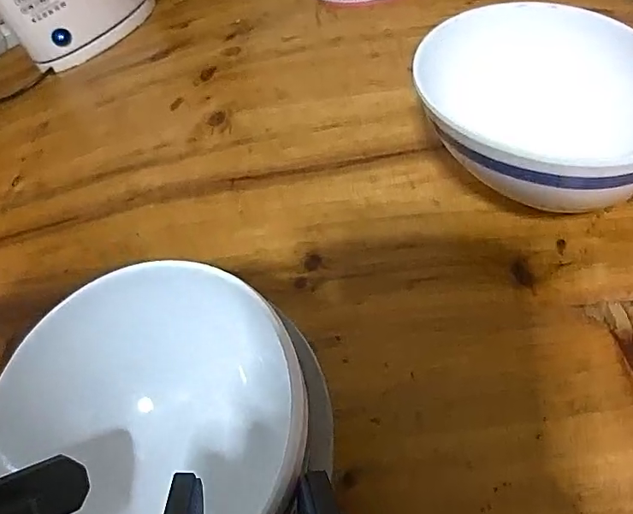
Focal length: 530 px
Distance from point (614, 378) to the blue-banded bowl at (554, 115)? Give it in mm. Answer in a sentence. Answer: The vector from the blue-banded bowl at (554, 115) to point (614, 378) has a length of 117 mm.
Compute the norm of the vector from point (74, 160) to point (556, 130). Give it in mm. Answer in a sentence. Answer: Point (74, 160) and point (556, 130) are 307 mm apart.
What's the z-distance of point (491, 11) from the camera? Give it in mm. Answer in a sentence. Answer: The range from the camera to point (491, 11) is 214 mm.
Please tell me the depth of point (188, 445) as seen from the camera. Give it in mm. Answer in a sentence. Answer: The depth at point (188, 445) is 161 mm.
Is point (359, 271) farther from the camera than point (614, 378)? Answer: yes
Which object, the blue-banded bowl at (554, 115) or point (74, 160), has more distance to the camera? Answer in a sentence. Answer: Of the blue-banded bowl at (554, 115) and point (74, 160), the more remote from the camera is point (74, 160).
Depth estimate for point (556, 130), please. Give it in mm. Answer in a sentence. Answer: The camera's distance to point (556, 130) comes out to 215 mm.
Distance of point (625, 62) from the lens? Give it in mm. Answer in a sentence. Answer: The depth at point (625, 62) is 192 mm.
